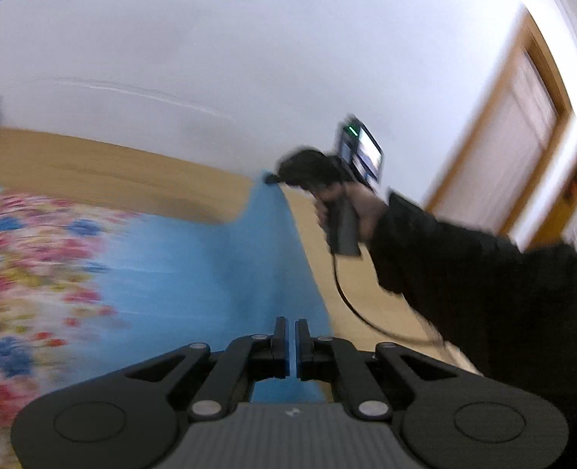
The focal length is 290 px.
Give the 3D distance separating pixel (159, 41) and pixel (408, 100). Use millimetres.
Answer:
794mm.
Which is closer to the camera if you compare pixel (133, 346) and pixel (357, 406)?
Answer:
Pixel (357, 406).
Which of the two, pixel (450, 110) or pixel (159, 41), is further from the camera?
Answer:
Pixel (450, 110).
